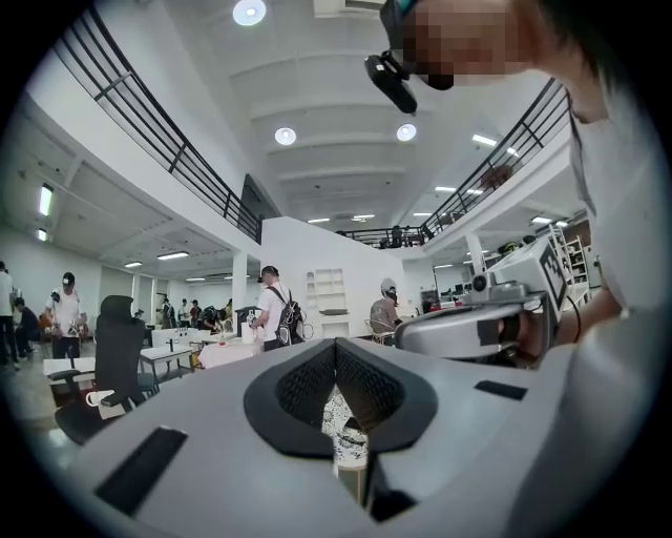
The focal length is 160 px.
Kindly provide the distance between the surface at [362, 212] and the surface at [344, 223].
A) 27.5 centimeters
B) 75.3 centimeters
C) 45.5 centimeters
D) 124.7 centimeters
D) 124.7 centimeters
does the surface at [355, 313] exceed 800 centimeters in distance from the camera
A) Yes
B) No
B) No
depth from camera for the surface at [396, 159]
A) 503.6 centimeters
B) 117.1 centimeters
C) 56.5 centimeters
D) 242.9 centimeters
A) 503.6 centimeters
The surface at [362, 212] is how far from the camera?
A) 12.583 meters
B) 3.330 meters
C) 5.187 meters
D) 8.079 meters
D) 8.079 meters
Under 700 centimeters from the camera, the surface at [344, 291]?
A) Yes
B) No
A) Yes
